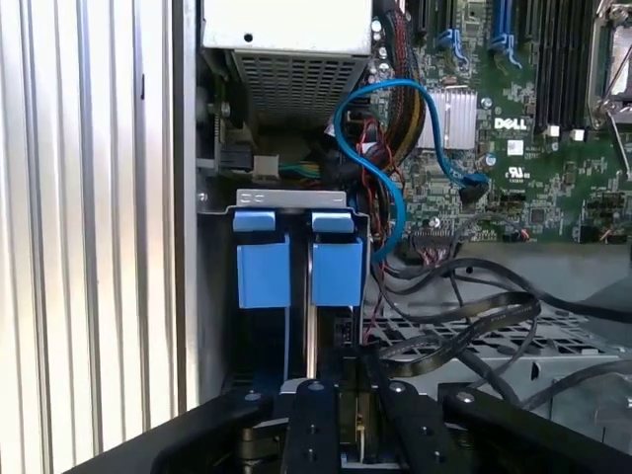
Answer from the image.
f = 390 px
how far apart the spot at (362, 55) and the spot at (571, 415)
[centimeters] Just the number. -> 22.4
Estimate the real-world distance between the spot at (312, 423) and the spot at (483, 412). [centimeters] Just the number. -> 4.0
Is the spot at (362, 55) or is the spot at (446, 287) the farther one from the camera? -> spot at (446, 287)
Taking 80 centimetres as the threshold, is the spot at (549, 212) beyond it from the camera? Write 1 for yes and 0 for no. -> 0
Distance of the spot at (549, 212) relative to the spot at (36, 67)? [centimeters] Just the number. -> 40.6
Report the depth value at the spot at (483, 412). [centimeters] Just the number. -> 8.9
Seen from the camera, which is farther off, the spot at (312, 423) or the spot at (36, 67)? -> spot at (36, 67)
Would you say the spot at (571, 415) lies more than 10 centimetres from where the camera is? Write 1 for yes and 0 for no. -> 1
